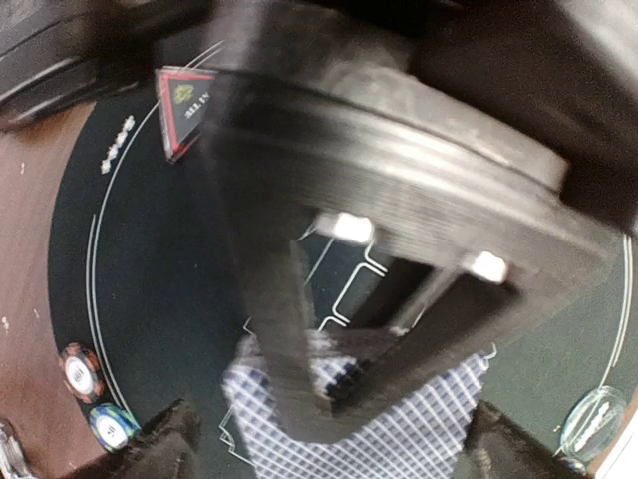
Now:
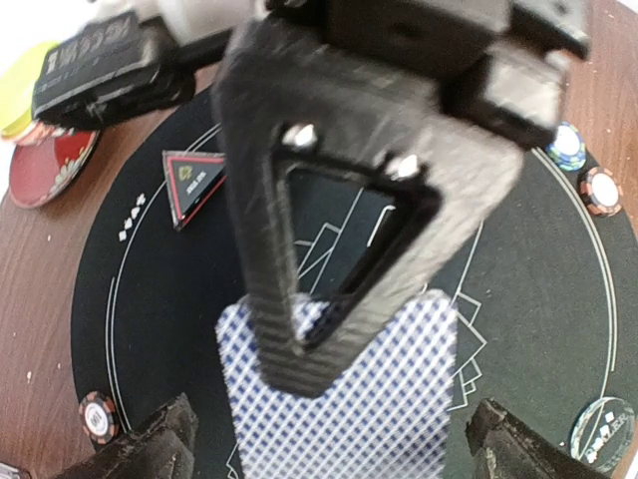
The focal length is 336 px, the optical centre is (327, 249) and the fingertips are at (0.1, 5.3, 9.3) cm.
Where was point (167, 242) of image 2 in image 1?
[159, 176]
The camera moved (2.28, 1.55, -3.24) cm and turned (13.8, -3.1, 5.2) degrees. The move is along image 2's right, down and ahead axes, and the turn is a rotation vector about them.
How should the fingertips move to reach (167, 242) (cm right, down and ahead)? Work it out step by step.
Match in image 1: (159, 176)
Lens distortion: too large to triangulate
Estimated depth ≈ 23.2 cm
Right of the camera ≈ -11.9 cm
Down from the camera ≈ -0.5 cm
From the fingertips = (right, down, depth) - fingertips = (-11.9, -0.5, 23.2) - (0.1, 5.3, 9.3) = (-12.0, -5.8, 13.9) cm
Between the fingers? no
